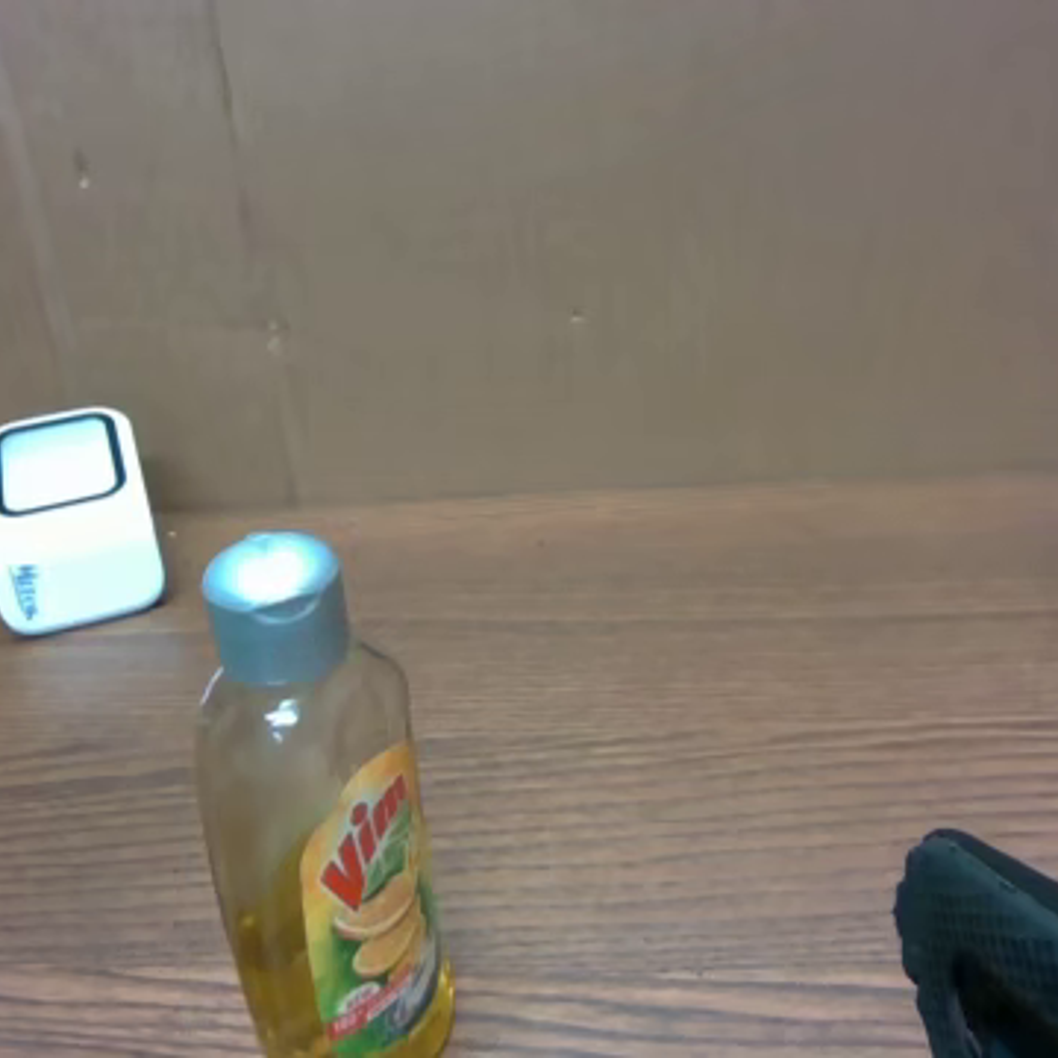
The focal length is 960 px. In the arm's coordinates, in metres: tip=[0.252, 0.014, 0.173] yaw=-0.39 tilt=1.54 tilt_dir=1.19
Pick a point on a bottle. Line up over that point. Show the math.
Bottle: pixel (324, 809)
Going straight down, the gripper lands: below the image
Offset right in the image ≈ -0.036 m
Offset up in the image ≈ 0.099 m
Image right, in the arm's axes = (cos(yaw), sin(yaw)) = (cos(-0.39), sin(-0.39)) = (0.925, -0.380)
Image up, in the arm's axes = (-sin(yaw), cos(yaw)) = (0.380, 0.925)
Move = offset right × image right + offset up × image up = -0.036 × (0.925, -0.380) + 0.099 × (0.380, 0.925) = (0.004, 0.105) m
New position = tip + move = (0.252, 0.014) + (0.004, 0.105) = (0.256, 0.119) m
Distance to move = √(0.004² + 0.105²) = 0.105 m
Lined up to begin with (within 0.02 m)? 0.105 ≥ 0.02, so no
